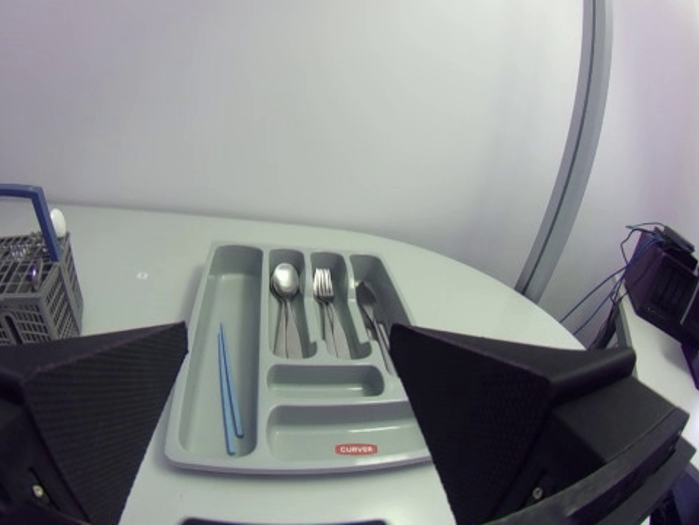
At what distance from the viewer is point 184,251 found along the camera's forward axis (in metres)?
0.556

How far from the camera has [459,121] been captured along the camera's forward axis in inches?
27.52

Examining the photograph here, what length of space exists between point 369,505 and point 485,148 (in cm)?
77.1

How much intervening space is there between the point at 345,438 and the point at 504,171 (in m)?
0.749

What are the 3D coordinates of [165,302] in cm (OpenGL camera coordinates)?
(-26.7, -6.2, -43.0)

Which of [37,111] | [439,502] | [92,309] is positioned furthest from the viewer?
[37,111]

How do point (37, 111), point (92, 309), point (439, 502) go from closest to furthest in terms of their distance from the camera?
point (439, 502), point (92, 309), point (37, 111)

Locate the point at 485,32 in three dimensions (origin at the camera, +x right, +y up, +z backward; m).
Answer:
(0.346, 0.518, -0.591)

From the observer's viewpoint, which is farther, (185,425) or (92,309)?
(92,309)

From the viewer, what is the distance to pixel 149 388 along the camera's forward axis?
0.069m

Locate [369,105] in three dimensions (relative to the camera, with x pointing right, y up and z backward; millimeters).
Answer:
(51, 331, -652)

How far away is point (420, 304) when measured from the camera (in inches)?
22.41

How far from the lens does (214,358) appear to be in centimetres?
36.7

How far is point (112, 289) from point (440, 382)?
0.516m

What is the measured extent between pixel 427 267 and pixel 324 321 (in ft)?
1.008

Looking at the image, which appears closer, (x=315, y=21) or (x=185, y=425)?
(x=185, y=425)

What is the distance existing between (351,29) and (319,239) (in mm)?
457

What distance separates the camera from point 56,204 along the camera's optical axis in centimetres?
60.1

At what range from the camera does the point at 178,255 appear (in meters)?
0.541

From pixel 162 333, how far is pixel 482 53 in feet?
2.708

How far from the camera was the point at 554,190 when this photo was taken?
0.600 m

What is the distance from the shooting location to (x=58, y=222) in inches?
11.45
